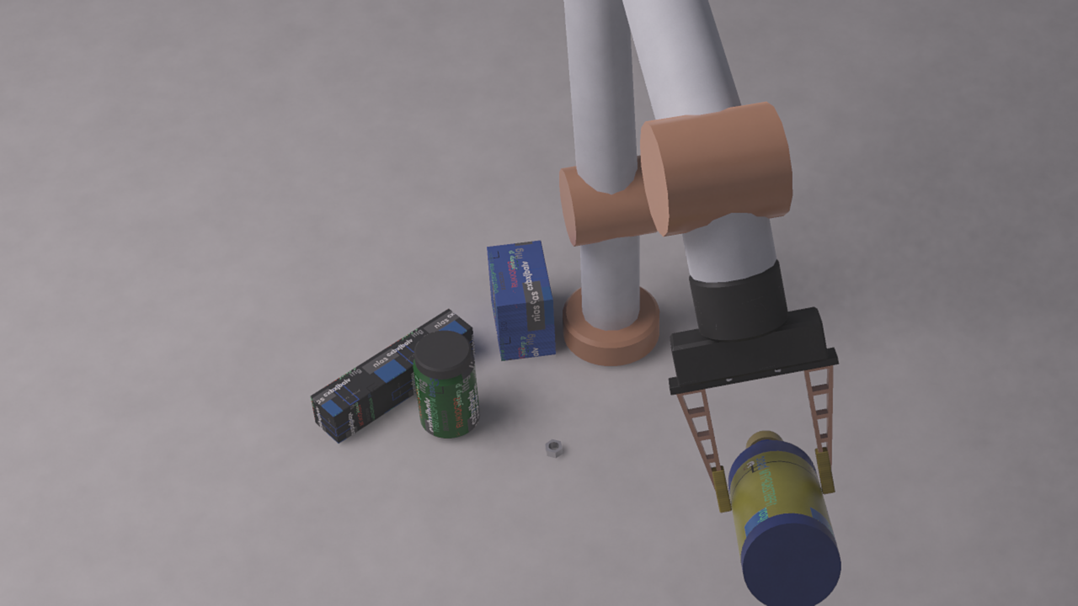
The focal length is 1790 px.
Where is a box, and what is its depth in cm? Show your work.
Pixel: (377, 382)
Edges: (379, 352), (409, 397)
Size in the image = √((409 − 379)² + (397 − 352)²) = 54 px
Actual size ≈ 5.6 cm
Distance from the camera = focal length × actual size ÷ size in the image = 1790 × 5.6 ÷ 54 = 185.6 cm
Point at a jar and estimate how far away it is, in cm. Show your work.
Pixel: (445, 384)
Edges: (440, 331), (451, 437)
Size in the image = √((451 − 440)² + (437 − 331)²) = 107 px
Actual size ≈ 11.1 cm
Distance from the camera = focal length × actual size ÷ size in the image = 1790 × 11.1 ÷ 107 = 185.7 cm
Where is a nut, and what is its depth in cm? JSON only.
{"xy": [553, 444], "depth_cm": 178.3}
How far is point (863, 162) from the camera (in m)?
2.078
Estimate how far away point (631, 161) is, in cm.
171.8
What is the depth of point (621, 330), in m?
1.850
